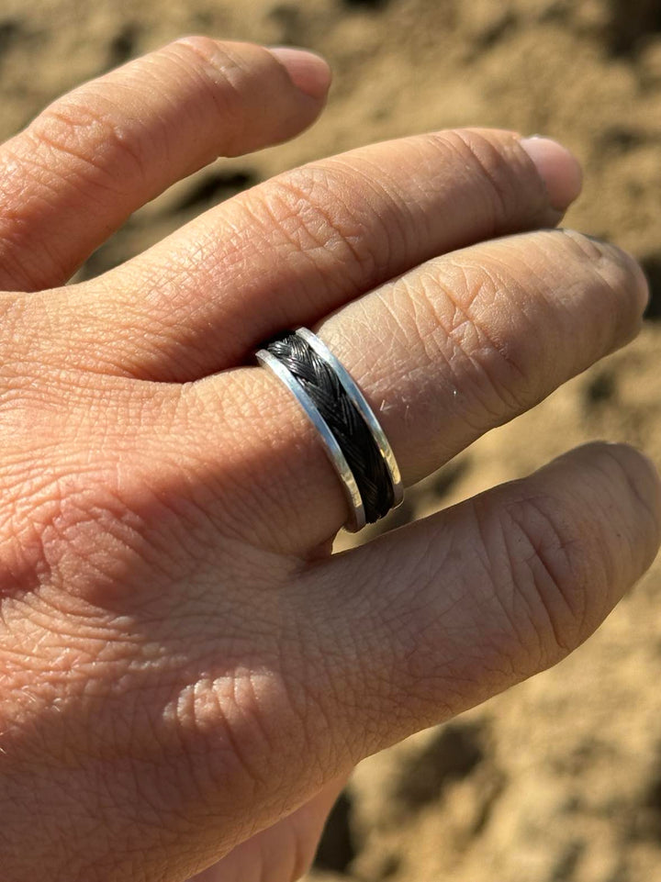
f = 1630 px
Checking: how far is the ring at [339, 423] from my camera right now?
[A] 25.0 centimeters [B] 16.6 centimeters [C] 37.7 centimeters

B

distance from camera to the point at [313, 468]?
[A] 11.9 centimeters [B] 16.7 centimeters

B

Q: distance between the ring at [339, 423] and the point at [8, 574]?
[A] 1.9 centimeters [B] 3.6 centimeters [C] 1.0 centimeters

B

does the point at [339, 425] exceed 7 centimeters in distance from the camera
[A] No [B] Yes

B

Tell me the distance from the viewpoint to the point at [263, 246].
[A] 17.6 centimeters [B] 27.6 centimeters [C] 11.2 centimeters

A

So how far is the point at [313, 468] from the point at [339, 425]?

0.5 centimeters

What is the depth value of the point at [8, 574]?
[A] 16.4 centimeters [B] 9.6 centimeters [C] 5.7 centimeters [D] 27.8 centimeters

A

